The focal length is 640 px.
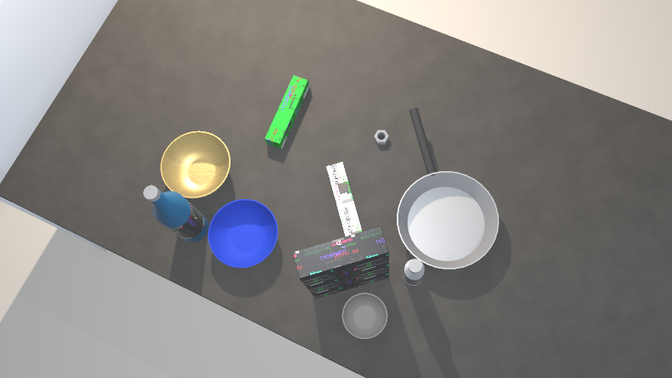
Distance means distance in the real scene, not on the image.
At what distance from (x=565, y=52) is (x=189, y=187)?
5.115ft

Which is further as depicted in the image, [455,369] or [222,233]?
[222,233]

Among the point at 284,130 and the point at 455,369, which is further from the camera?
the point at 284,130

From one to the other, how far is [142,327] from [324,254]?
4.044ft

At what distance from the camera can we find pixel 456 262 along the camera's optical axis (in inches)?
58.90

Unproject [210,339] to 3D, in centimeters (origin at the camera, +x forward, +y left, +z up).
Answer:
(219.0, 43.1, -51.8)

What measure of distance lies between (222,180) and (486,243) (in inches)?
26.08

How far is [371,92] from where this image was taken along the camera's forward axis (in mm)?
1661

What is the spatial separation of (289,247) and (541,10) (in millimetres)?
1537

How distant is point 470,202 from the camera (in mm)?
1549

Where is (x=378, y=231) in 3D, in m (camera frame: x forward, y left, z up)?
(1.240, -0.083, -0.084)

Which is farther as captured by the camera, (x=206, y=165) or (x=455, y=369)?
(x=206, y=165)

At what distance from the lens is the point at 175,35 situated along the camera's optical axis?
1.757m

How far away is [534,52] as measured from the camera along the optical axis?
2416 millimetres

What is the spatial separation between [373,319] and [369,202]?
286 mm

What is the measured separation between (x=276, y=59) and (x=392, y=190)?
479 millimetres

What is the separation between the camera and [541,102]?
1.617m

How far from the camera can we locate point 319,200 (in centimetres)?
158.5

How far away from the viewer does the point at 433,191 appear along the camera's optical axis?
156.4 centimetres

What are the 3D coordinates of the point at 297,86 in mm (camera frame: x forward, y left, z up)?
(1641, 98, 262)

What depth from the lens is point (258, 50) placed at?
1.723m
